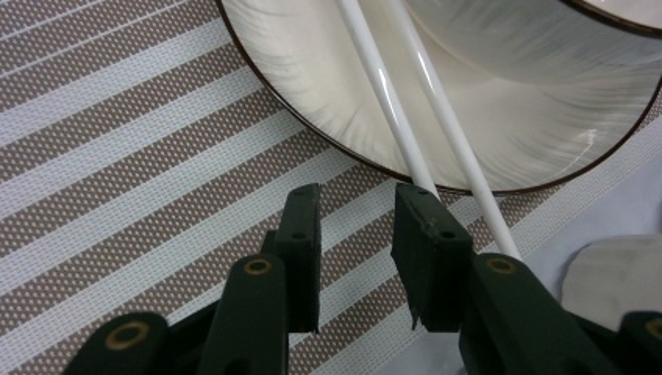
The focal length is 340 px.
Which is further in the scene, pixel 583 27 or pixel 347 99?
pixel 347 99

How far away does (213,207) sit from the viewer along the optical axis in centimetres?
12.5

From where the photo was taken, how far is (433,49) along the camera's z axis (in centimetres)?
14.4

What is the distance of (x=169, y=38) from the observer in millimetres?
131

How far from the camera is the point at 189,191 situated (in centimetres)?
12.4

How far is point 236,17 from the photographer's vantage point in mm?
108

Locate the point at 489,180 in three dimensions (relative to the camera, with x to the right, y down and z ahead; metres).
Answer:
(0.056, -0.002, 0.117)

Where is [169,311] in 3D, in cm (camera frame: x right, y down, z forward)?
(-5.6, 4.4, 11.8)

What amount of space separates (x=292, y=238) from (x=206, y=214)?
2.53 inches

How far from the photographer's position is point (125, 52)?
0.417 ft

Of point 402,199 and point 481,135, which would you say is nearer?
point 402,199

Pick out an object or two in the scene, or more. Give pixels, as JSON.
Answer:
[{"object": "chopsticks", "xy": [391, 117]}]

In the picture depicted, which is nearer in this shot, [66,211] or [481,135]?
[66,211]

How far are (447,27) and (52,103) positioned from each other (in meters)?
0.137

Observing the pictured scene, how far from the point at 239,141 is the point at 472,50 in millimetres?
86

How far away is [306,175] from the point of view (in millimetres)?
133

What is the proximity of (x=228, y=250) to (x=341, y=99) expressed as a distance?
0.070m

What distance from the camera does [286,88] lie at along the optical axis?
11.1 centimetres
